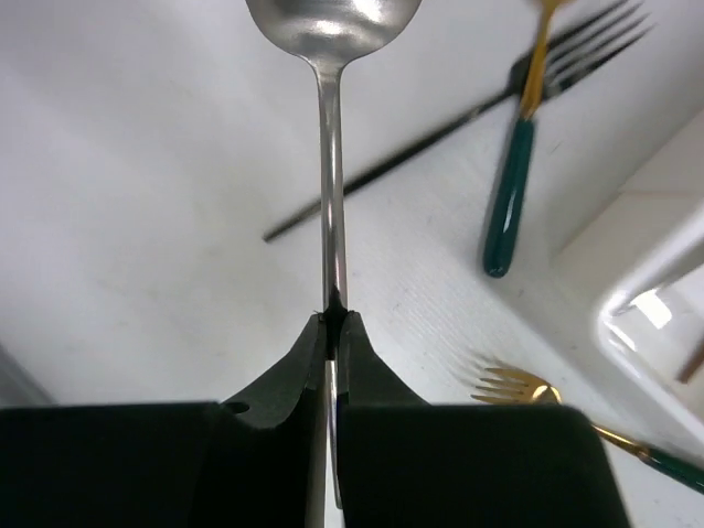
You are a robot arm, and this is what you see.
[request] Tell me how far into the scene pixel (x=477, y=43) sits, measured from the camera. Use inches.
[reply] 8.8 in
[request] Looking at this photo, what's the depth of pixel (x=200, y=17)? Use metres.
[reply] 0.238 m
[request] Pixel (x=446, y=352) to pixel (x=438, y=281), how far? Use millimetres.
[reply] 42 mm
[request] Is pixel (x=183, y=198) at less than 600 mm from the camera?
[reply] Yes
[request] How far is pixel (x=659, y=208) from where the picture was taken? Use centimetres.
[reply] 16.9 cm
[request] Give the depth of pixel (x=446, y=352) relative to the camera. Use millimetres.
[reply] 253 mm
